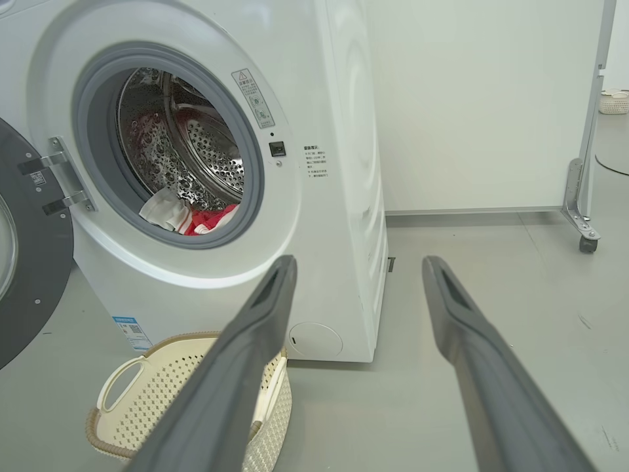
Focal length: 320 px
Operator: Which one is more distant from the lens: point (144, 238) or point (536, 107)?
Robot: Point (536, 107).
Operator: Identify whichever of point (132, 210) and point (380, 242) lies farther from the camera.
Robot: Point (380, 242).
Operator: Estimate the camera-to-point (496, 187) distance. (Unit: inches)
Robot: 36.8 inches.
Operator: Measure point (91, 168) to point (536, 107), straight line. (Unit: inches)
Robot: 39.5 inches.
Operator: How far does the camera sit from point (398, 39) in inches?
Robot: 31.6 inches.
